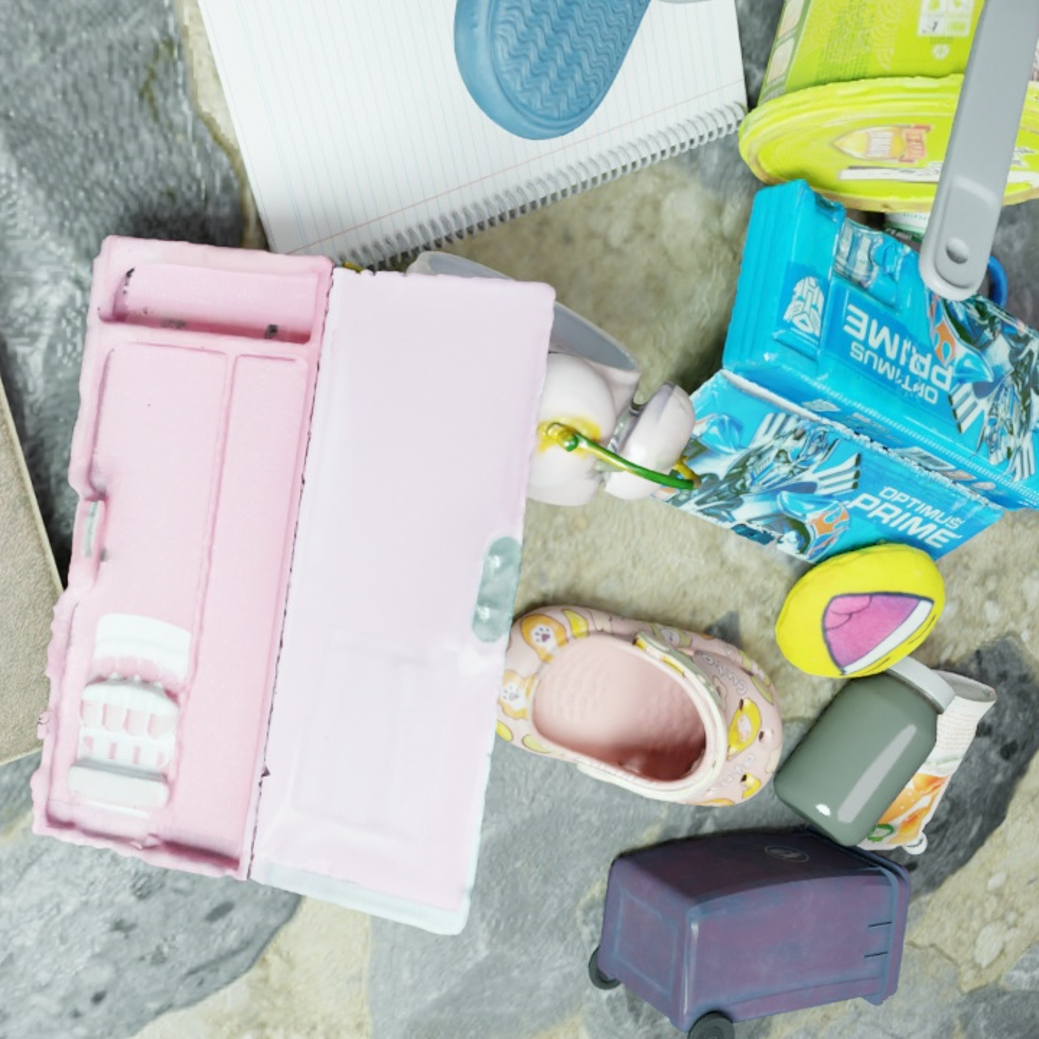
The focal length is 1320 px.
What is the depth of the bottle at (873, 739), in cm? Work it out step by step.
Edge pixels: (926, 666), (810, 823)
True size ≈ 11.3 cm
Size in the image = √((926 - 810)² + (823 - 666)²) = 195 px
Depth = focal length · true size / size in the image = 1320 · 11.3 / 195 = 76.5 cm
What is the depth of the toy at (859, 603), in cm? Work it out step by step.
Edge pixels: (779, 611), (942, 610)
True size ≈ 9.0 cm
Size in the image = √((942 - 779)² + (611 - 610)²) = 163 px
Depth = focal length · true size / size in the image = 1320 · 9.0 / 163 = 72.9 cm
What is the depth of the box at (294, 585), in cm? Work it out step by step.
Edge pixels: (324, 263), (245, 880)
True size ≈ 22.9 cm
Size in the image = √((324 - 245)² + (880 - 263)²) = 622 px
Depth = focal length · true size / size in the image = 1320 · 22.9 / 622 = 48.6 cm
